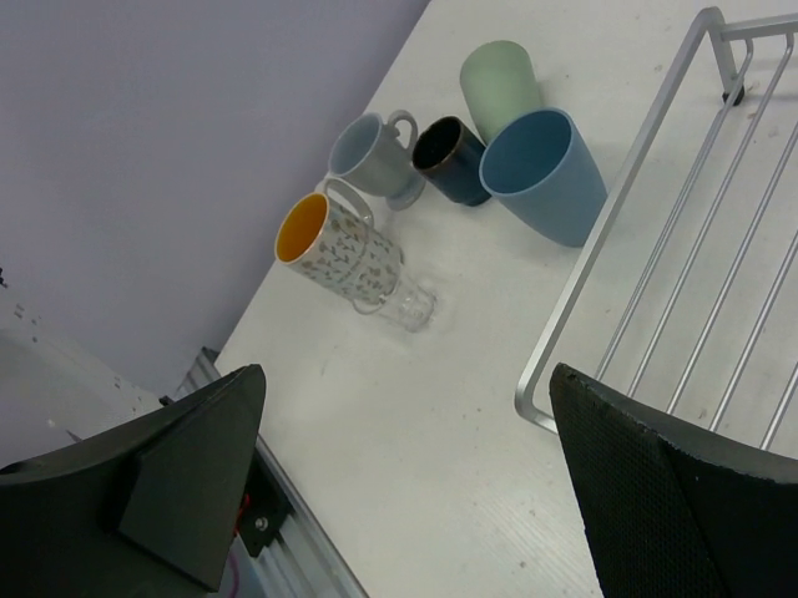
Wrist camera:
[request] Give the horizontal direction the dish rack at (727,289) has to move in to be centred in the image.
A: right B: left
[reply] B
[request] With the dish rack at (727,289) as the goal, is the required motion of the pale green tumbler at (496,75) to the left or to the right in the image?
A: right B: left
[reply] A
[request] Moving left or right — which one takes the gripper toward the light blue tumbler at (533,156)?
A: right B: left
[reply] A
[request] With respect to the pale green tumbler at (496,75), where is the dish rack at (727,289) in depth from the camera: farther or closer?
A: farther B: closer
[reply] B
